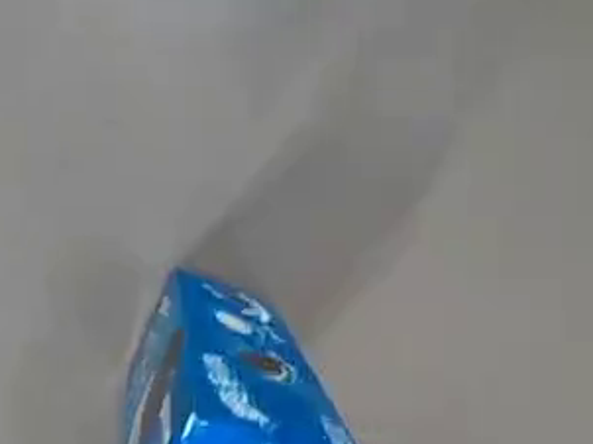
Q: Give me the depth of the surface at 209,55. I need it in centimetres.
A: About 35.3 centimeters from the camera.
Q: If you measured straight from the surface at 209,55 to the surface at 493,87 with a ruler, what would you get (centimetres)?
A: Close to 13.7 centimeters.
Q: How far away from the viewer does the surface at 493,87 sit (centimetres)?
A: Estimated at 37.5 centimeters.
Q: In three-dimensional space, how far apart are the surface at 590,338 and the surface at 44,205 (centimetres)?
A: My estimate is 28.1 centimeters.
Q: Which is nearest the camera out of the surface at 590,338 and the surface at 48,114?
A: The surface at 48,114, it seems.
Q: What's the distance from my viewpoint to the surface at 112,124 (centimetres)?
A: The surface at 112,124 sits about 35.0 centimeters away.
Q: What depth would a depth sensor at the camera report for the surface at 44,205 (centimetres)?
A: Its depth is about 35.1 centimeters.
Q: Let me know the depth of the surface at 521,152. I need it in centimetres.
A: About 38.2 centimeters from the camera.
